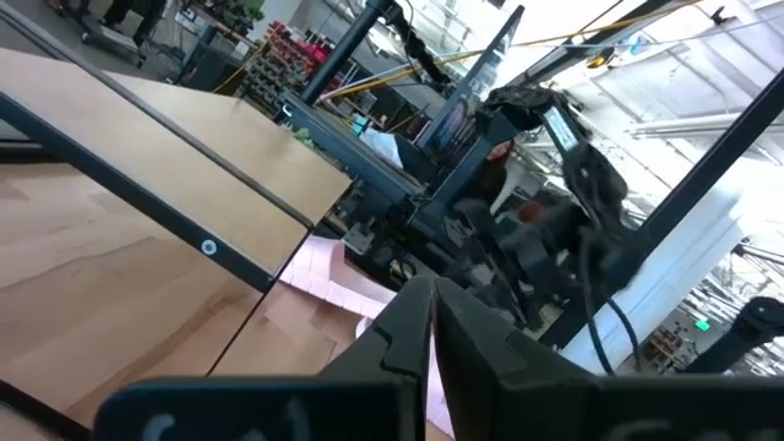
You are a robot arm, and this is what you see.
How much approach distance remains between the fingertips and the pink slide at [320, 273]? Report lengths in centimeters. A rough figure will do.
32 cm.
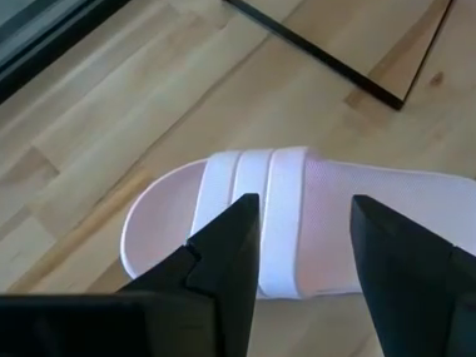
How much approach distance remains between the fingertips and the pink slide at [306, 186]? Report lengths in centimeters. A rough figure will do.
14 cm.
